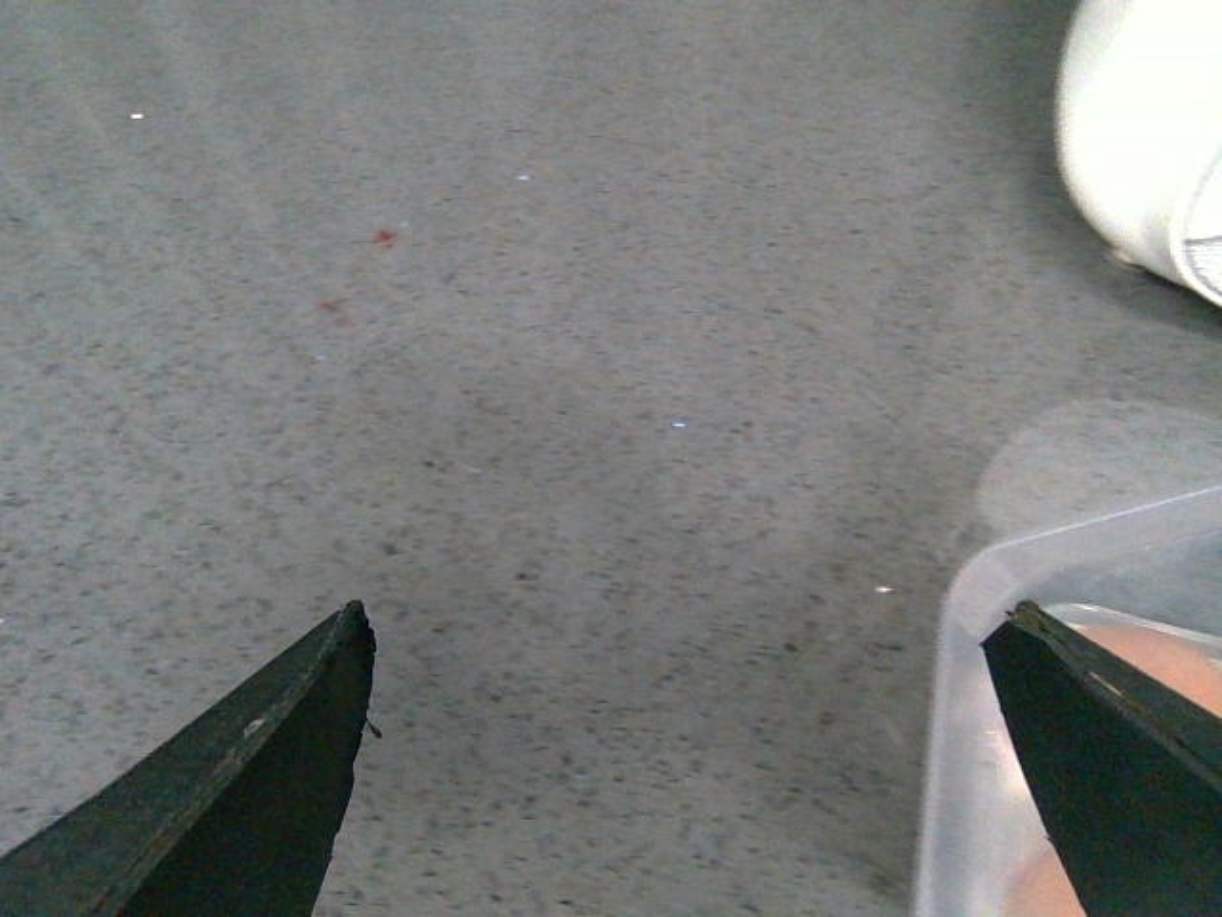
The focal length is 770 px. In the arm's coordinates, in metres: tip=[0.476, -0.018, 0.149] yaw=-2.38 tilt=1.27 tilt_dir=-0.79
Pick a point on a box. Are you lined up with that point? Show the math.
Box: at (1142, 564)
Spot straight below the gripper: (657, 868)
Error right in the image ≈ 0.147 m
Error up in the image ≈ 0.078 m
Image right, in the arm's axes = (cos(yaw), sin(yaw)) = (cos(-2.38), sin(-2.38)) = (-0.724, -0.690)
Image up, in the arm's axes = (-sin(yaw), cos(yaw)) = (0.690, -0.724)
Move = error right * image right + error up * image up = 0.147 * (-0.724, -0.690) + 0.078 * (0.690, -0.724) = (-0.053, -0.158) m
Target = tip + move = (0.476, -0.018) + (-0.053, -0.158) = (0.423, -0.176) m
Distance to move = sqrt((-0.053)^2 + (-0.158)^2) = 0.167 m
Lined up (within 0.02 m)? 0.167 >= 0.02, so no
